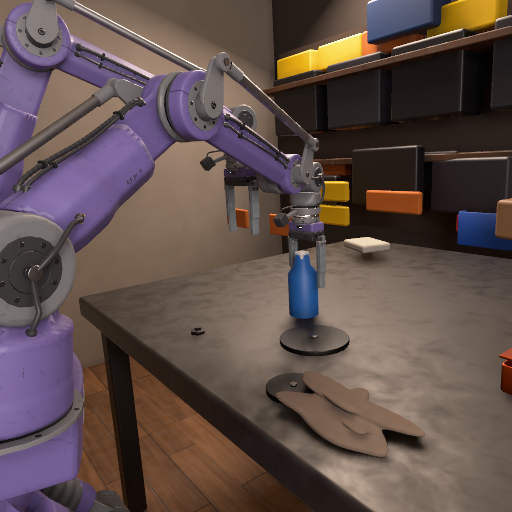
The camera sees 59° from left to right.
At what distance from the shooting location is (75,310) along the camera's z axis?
2439mm

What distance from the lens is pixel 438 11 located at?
181.5 cm

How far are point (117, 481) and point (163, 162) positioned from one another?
1.697 metres

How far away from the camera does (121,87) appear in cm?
64.1

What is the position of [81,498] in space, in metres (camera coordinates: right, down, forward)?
(-0.317, 0.441, 0.816)

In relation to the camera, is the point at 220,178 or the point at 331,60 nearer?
the point at 331,60

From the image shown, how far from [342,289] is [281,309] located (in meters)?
0.229

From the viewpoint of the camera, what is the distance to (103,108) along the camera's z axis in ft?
7.815

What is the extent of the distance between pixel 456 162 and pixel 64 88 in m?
1.880

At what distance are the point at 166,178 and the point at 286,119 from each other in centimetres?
196.5

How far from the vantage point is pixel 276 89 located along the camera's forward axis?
8.392 feet

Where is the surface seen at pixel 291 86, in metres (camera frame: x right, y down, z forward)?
(0.194, -0.927, 2.456)

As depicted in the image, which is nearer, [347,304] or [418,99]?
[347,304]

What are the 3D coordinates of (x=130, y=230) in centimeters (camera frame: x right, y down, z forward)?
(-71.6, -14.5, 256.1)

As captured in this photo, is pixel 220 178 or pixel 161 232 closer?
pixel 161 232

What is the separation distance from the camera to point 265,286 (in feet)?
4.340

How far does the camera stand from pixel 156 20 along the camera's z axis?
8.155 ft

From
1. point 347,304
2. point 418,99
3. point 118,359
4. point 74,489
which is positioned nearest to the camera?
point 74,489

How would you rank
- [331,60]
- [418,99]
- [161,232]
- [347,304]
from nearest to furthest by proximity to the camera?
1. [347,304]
2. [418,99]
3. [331,60]
4. [161,232]

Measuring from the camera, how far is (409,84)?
76.35 inches

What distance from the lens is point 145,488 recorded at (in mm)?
1548

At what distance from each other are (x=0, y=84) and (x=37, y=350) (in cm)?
54.0

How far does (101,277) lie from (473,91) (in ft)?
6.647
